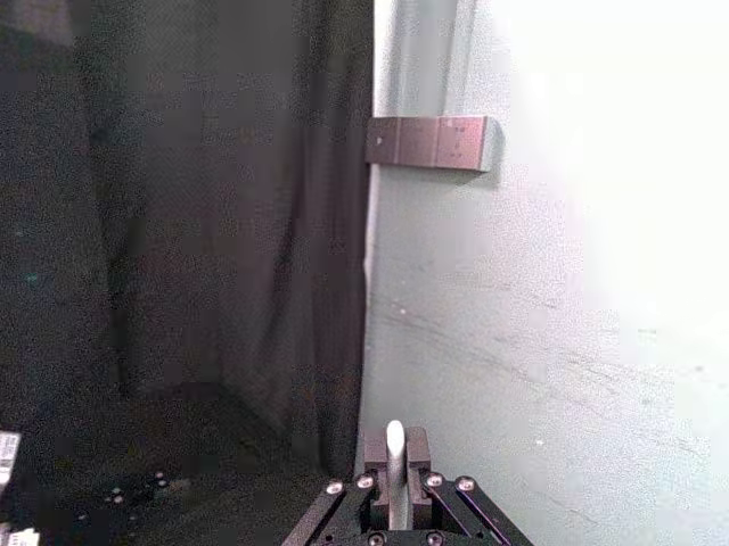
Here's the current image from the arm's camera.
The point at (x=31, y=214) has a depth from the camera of 26.4 inches.
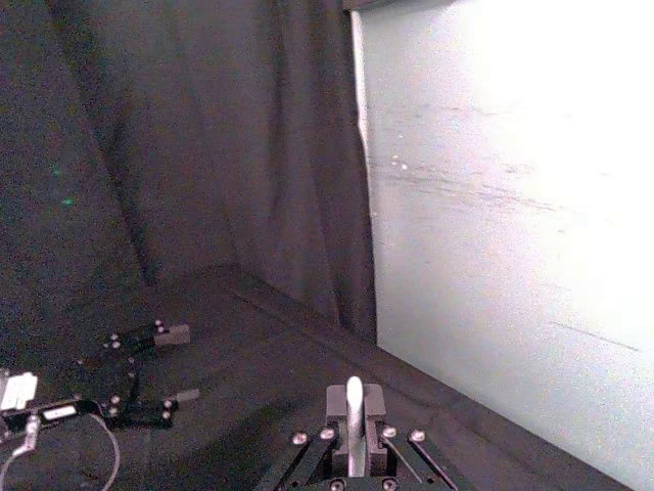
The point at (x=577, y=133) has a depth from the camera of 21.8 inches.
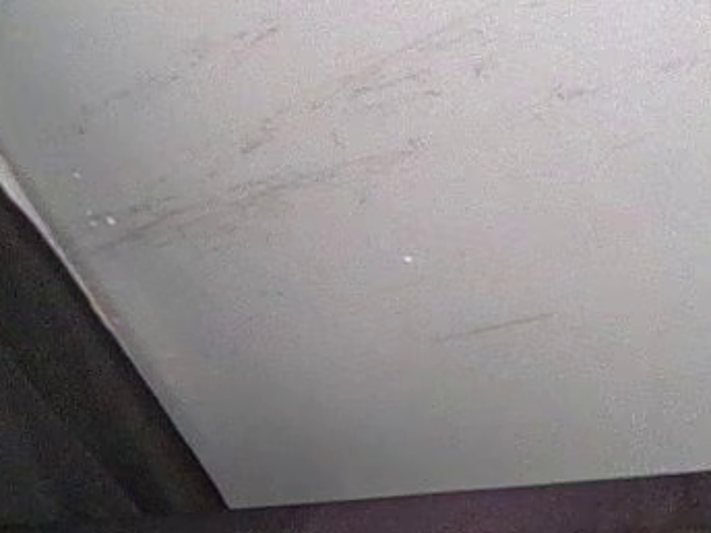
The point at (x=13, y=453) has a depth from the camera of 36.9 inches.
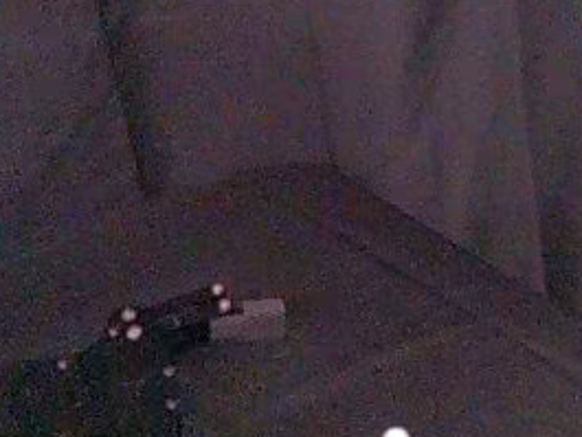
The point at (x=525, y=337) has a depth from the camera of 21.9 inches.
